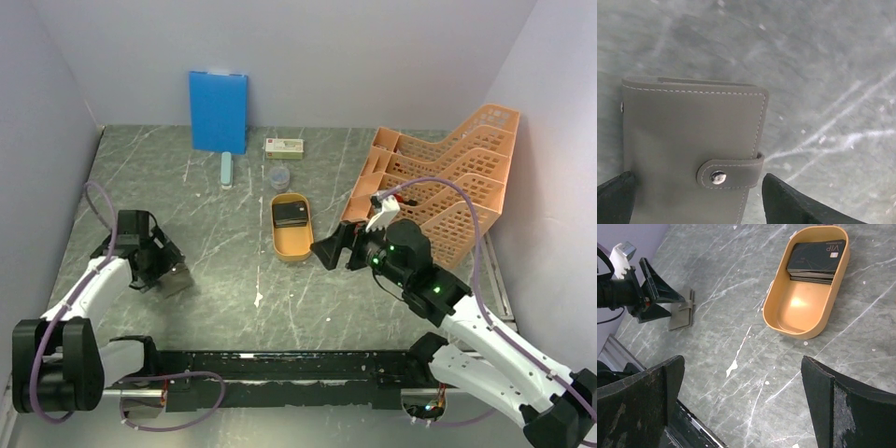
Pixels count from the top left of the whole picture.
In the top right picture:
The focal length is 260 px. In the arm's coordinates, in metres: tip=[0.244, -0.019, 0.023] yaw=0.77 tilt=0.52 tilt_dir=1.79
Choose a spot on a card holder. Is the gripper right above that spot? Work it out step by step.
Card holder: at (688, 155)
Spot straight below the gripper: (693, 167)
Error right in the picture: about -0.003 m
Error up in the picture: about 0.008 m
Picture right, in the arm's axes = (cos(yaw), sin(yaw)) = (cos(0.77), sin(0.77)) = (0.718, 0.696)
Picture up, in the arm's axes = (-sin(yaw), cos(yaw)) = (-0.696, 0.718)
Move = error right * picture right + error up * picture up = -0.003 * (0.718, 0.696) + 0.008 * (-0.696, 0.718) = (-0.008, 0.004) m
New position = tip + move = (0.244, -0.019) + (-0.008, 0.004) = (0.236, -0.015) m
Length of the move = sqrt((-0.008)^2 + 0.004^2) = 0.009 m
Lined up (within 0.02 m)? 0.009 < 0.02, so yes
